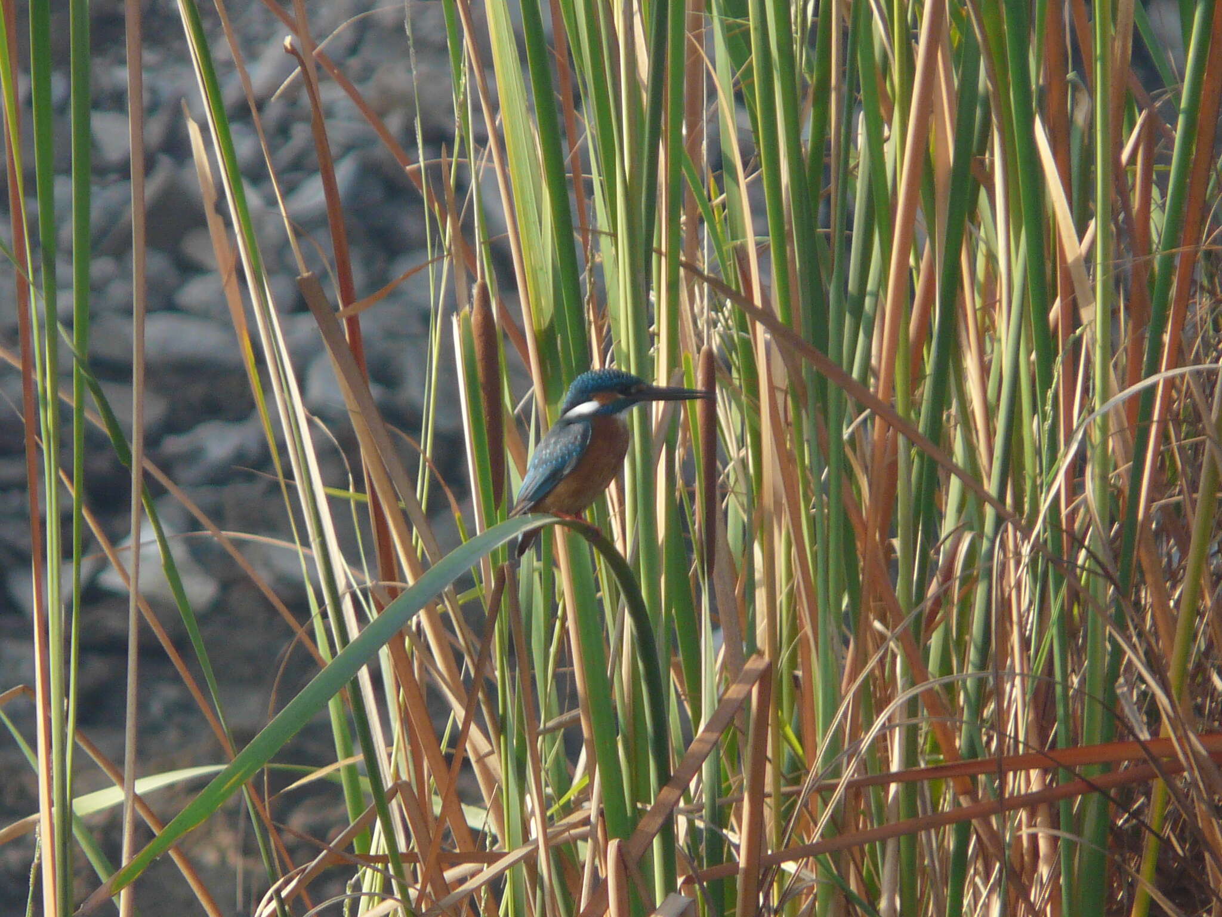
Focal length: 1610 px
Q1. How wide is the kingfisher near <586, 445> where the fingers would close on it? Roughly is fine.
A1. 5 cm

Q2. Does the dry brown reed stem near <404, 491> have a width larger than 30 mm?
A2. No

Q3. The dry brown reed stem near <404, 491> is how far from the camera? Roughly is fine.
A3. 78 cm

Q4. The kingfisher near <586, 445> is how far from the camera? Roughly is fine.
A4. 103 cm

